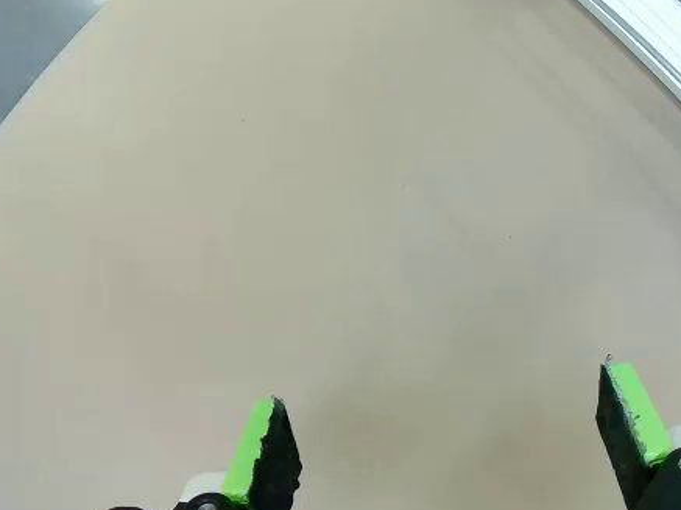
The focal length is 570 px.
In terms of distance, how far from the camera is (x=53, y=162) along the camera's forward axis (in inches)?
12.51

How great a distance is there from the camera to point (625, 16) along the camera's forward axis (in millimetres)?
218

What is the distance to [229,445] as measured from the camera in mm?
269

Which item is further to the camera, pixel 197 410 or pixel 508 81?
pixel 197 410

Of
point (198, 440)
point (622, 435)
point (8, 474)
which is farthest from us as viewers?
point (8, 474)

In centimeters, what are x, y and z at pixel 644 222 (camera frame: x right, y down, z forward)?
(13.0, -1.3, 21.8)

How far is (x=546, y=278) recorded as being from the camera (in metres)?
0.23

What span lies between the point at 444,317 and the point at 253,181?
113 millimetres

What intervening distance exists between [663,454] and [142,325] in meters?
0.26

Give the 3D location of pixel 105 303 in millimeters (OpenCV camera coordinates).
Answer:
(-132, 28, 297)

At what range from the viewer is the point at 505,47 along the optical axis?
0.24 metres

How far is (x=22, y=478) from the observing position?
31.6 centimetres

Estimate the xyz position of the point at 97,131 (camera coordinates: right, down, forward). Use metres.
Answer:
(-0.145, -0.070, 0.308)

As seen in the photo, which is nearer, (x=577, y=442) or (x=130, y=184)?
(x=577, y=442)

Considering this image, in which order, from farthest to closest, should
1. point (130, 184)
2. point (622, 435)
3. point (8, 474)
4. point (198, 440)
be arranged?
point (8, 474) → point (130, 184) → point (198, 440) → point (622, 435)

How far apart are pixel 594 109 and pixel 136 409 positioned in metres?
0.28

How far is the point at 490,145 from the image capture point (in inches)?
9.43

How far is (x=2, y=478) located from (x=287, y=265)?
26.7 cm

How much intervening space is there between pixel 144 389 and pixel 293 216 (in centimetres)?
12.5

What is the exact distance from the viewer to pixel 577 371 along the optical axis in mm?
223

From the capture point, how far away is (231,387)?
0.27 meters

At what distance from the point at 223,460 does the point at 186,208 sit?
5.09 inches
